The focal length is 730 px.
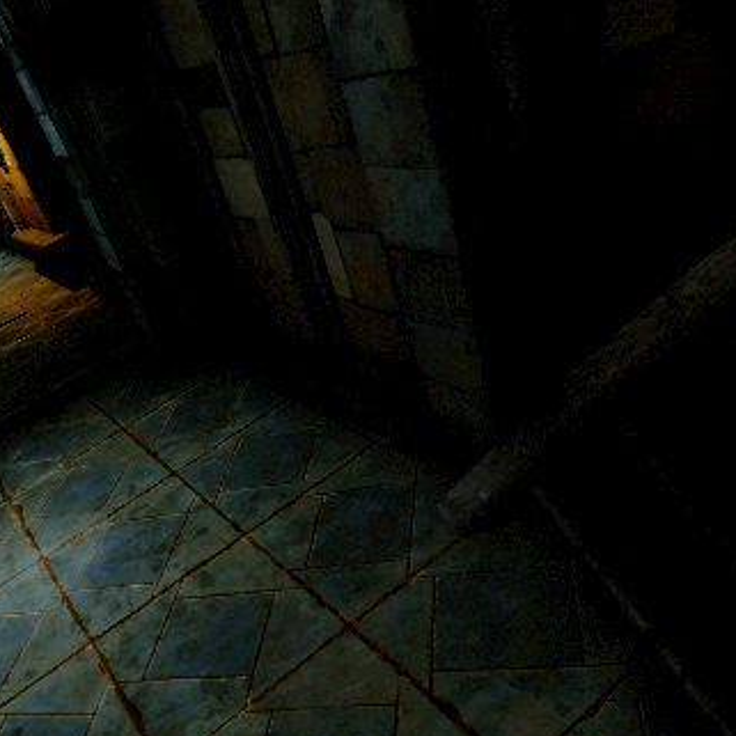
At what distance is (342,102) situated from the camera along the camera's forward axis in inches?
136

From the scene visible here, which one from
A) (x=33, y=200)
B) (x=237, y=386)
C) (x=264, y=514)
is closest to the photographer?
(x=264, y=514)

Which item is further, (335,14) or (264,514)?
(264,514)

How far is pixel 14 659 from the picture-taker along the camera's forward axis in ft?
11.1

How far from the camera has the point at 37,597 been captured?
3761mm

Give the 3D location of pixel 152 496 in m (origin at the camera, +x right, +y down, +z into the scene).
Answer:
(-1.34, 0.80, 4.33)

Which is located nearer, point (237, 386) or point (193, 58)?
point (193, 58)

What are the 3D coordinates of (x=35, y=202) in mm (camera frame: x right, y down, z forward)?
(-4189, -2036, 8927)

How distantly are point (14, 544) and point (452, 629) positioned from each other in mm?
2873

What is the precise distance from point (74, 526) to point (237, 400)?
142cm

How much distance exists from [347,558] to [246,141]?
236 centimetres

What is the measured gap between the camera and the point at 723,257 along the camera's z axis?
321cm

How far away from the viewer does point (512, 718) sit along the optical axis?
2.55m

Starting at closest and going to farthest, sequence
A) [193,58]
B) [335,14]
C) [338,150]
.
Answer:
[335,14]
[338,150]
[193,58]

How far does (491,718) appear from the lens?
256 cm

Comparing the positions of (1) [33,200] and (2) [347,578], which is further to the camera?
(1) [33,200]

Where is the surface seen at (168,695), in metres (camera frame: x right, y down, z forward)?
(-0.87, 1.43, 2.97)

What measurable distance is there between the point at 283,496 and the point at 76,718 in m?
1.54

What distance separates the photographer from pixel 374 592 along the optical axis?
321 cm

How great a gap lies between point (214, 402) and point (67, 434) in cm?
125

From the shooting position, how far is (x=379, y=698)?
108 inches

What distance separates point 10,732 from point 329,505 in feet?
6.11

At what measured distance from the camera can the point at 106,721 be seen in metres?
2.92
